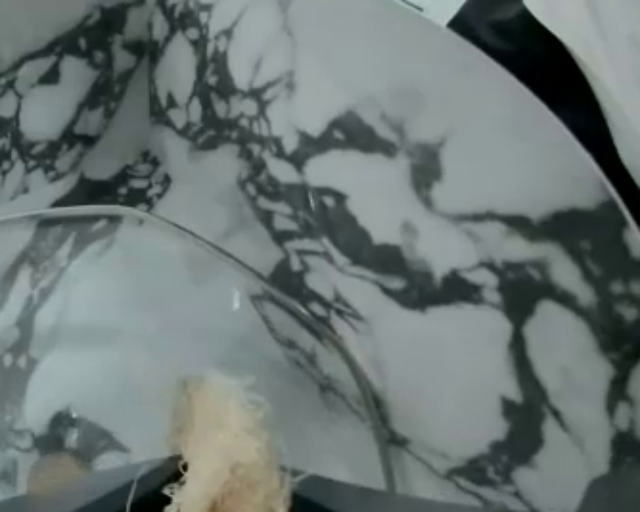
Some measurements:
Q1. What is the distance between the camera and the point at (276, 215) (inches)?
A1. 5.2 in from the camera.

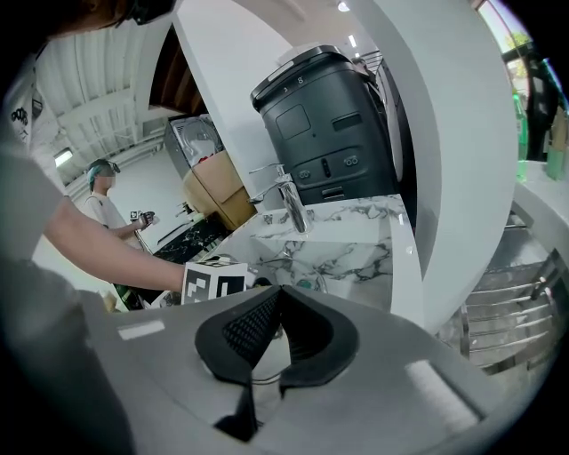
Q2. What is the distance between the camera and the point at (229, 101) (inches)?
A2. 24.7 in from the camera.

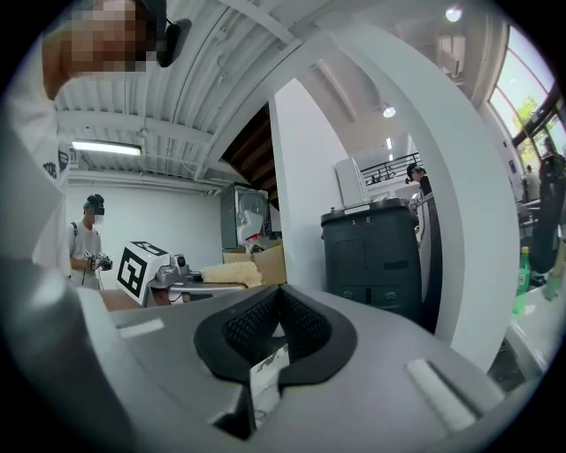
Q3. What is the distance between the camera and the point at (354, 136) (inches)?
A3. 140.5 in from the camera.

